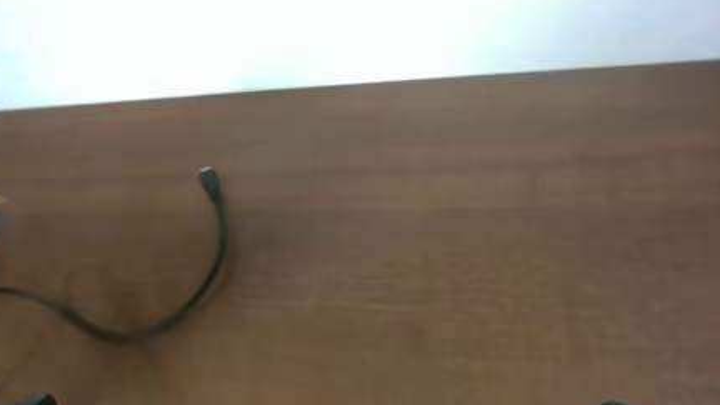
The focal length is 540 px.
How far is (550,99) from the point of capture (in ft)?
1.674

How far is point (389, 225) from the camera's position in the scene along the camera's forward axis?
0.471m

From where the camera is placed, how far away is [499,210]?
45.9 centimetres

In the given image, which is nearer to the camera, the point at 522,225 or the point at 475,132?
the point at 522,225

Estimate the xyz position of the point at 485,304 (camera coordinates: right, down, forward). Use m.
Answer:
(0.096, 0.079, 0.417)

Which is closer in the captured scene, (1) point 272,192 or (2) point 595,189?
(2) point 595,189

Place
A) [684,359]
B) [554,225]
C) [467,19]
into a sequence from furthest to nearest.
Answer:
1. [467,19]
2. [554,225]
3. [684,359]

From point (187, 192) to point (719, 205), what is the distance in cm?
46.0

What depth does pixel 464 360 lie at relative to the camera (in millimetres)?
397

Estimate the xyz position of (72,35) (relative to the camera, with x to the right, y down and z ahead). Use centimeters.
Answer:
(-29.4, -17.0, 54.5)

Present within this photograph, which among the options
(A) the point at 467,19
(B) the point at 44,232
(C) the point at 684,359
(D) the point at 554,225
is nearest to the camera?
(C) the point at 684,359

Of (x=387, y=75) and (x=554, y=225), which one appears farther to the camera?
(x=387, y=75)

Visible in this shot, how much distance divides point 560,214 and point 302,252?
0.712 ft

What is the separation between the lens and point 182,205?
0.526 metres

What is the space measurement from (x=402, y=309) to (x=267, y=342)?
0.370 ft

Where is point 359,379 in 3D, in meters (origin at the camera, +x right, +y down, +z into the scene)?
(-0.001, 0.134, 0.403)

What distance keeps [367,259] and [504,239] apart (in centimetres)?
11.3

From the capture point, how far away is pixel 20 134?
24.94 inches

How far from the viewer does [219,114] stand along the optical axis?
0.583 meters

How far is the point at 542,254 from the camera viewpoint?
1.416 ft

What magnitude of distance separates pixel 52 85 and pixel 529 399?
0.600 meters

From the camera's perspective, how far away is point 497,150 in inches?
19.33

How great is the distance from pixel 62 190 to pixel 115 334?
19.9cm
